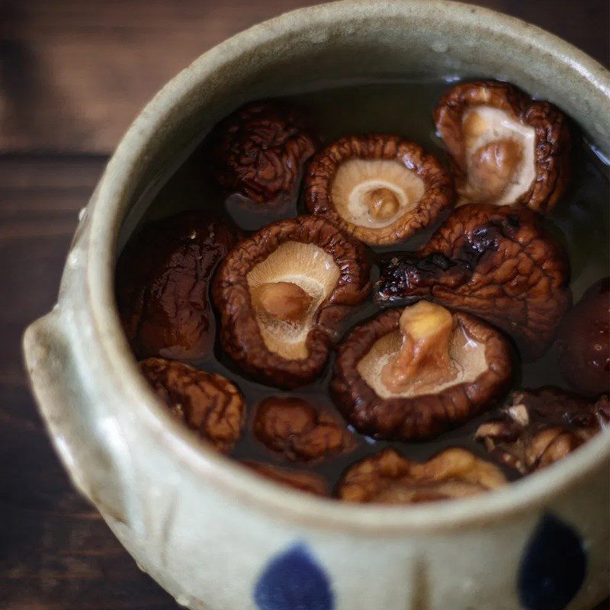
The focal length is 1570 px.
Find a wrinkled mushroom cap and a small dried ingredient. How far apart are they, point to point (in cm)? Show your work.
Wrinkled mushroom cap: at (416, 389), depth: about 40.5 cm
Small dried ingredient: at (418, 478), depth: about 39.3 cm
Difference in the image plane: about 2.2 cm
Depth difference = 40.5 - 39.3 = 1.2 cm
Distance = sqrt(difference in the image plane^2 + depth difference^2) = sqrt(2.2^2 + 1.2^2) = 2.5 cm
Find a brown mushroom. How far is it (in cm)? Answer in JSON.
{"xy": [488, 272], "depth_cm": 41.6}
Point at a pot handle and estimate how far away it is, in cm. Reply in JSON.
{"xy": [78, 418], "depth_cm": 38.1}
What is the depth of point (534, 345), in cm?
41.4
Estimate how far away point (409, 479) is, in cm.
39.3
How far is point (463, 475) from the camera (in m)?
0.392
